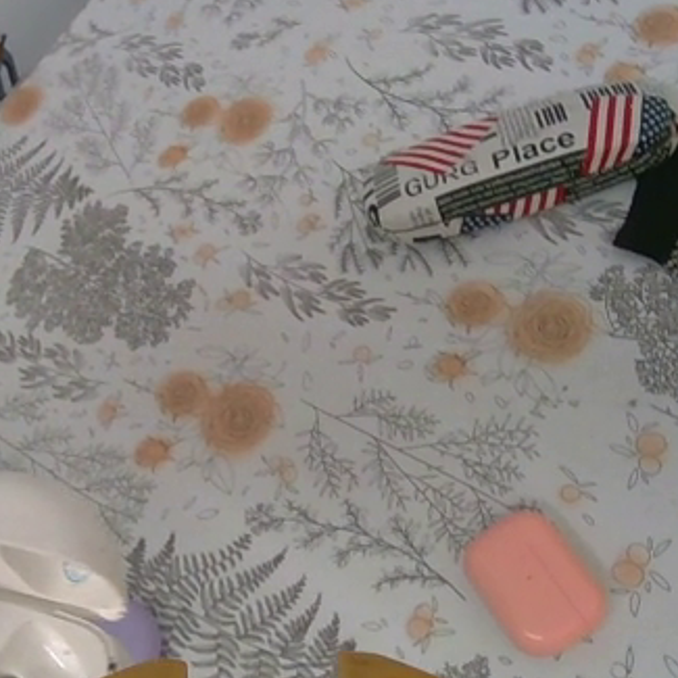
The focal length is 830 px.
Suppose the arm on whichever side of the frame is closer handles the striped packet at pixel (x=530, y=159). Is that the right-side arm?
yes
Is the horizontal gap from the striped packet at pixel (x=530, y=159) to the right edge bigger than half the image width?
no
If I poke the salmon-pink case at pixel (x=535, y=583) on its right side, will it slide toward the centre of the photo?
yes
